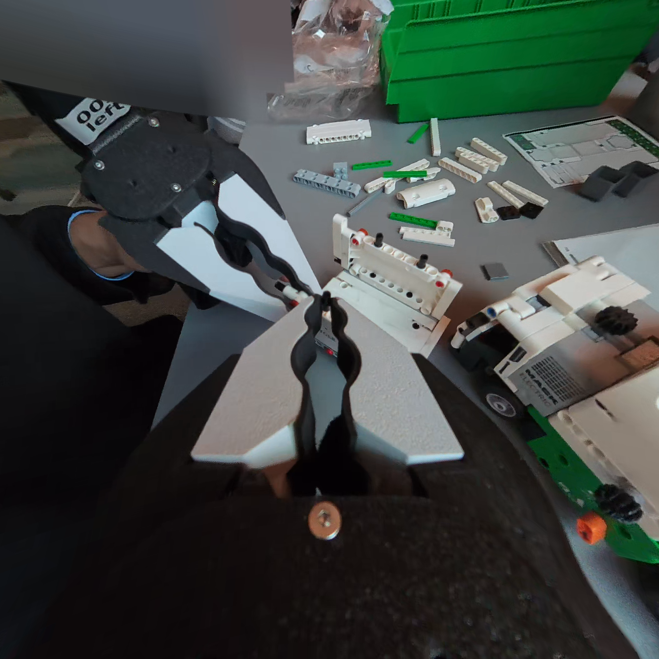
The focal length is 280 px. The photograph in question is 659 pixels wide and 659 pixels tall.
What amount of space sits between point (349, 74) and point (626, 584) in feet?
1.839

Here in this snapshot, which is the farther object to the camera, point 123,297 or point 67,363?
point 123,297

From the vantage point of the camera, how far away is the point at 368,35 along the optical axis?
0.355 metres

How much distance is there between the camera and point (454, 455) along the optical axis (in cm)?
6.4

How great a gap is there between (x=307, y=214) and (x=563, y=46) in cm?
34.8

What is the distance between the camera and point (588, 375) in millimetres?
120

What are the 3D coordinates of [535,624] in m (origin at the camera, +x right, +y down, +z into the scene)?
(0.029, 0.041, 0.039)

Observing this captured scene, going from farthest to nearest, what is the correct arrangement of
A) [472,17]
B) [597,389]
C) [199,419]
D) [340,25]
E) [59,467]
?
1. [340,25]
2. [472,17]
3. [59,467]
4. [597,389]
5. [199,419]

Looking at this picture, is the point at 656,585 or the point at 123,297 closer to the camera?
the point at 656,585

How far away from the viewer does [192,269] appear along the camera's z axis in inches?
6.31

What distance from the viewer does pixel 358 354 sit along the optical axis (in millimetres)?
95

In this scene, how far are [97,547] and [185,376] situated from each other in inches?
7.20

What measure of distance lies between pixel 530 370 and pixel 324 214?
0.809 feet

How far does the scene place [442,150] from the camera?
0.347 m

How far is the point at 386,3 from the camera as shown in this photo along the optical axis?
0.383 meters

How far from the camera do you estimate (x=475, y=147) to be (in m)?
0.341

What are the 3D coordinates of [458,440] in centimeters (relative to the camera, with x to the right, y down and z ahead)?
(3.1, 2.7, 6.7)
